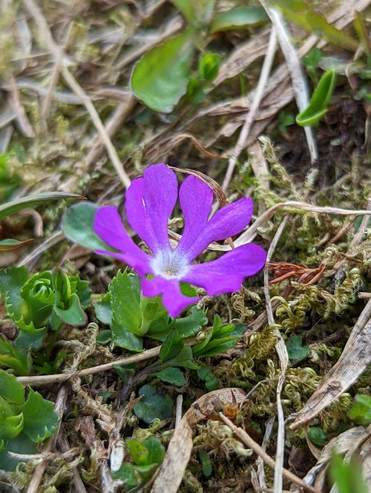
1. Wider than 1.5 cm? I mean the primula minima flower seen at 191,242. True or false?
true
2. Measure longest side of the rosette of leaves seen at 141,314. Answer in centimeters. Number only.
1.8
3. Actual length of the flower petal seen at 159,199, please. Answer in centimeters. Number only.
1.3
4. Before I do anything, I need to know how wide the green leaf seen at 164,73 is. Answer in centimeters. Number only.
1.1
